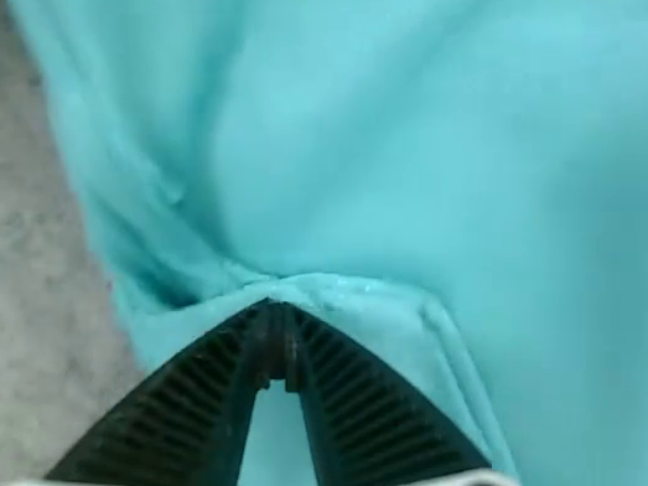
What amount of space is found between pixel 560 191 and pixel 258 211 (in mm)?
65

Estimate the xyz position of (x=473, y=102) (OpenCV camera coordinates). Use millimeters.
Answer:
(30, -29, 115)

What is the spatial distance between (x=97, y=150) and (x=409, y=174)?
68 millimetres

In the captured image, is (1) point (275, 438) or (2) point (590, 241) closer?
(2) point (590, 241)

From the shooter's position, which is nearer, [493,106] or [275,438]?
[493,106]

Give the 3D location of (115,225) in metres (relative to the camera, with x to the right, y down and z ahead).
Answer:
(-0.048, -0.004, 0.130)

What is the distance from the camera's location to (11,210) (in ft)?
0.427

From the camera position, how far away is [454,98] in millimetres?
115

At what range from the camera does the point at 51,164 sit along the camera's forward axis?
12.4 cm

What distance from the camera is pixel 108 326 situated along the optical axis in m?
0.145

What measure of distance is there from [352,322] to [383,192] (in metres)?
0.032

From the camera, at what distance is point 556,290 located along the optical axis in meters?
0.130

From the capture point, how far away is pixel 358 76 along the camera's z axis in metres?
0.113

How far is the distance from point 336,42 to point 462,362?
80mm

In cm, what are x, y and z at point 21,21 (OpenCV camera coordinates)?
(-6.0, -4.4, 11.1)

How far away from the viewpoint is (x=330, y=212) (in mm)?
126

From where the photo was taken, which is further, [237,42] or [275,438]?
[275,438]

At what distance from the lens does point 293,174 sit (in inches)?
4.79

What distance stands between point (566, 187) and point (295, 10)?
0.067 meters

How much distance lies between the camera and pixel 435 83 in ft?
0.374

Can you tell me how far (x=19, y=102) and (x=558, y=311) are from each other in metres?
0.128
